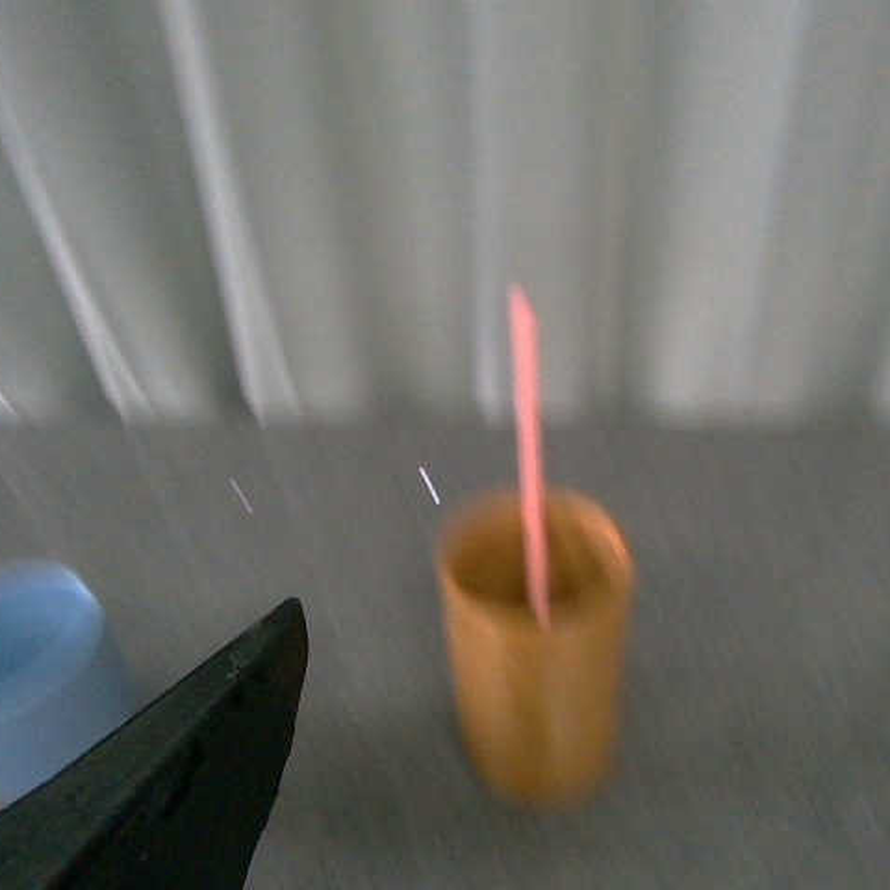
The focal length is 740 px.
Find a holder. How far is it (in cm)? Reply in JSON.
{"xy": [533, 640], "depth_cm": 28.7}
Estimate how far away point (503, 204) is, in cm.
51.9
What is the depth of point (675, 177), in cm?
51.5
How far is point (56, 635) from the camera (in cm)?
34.8
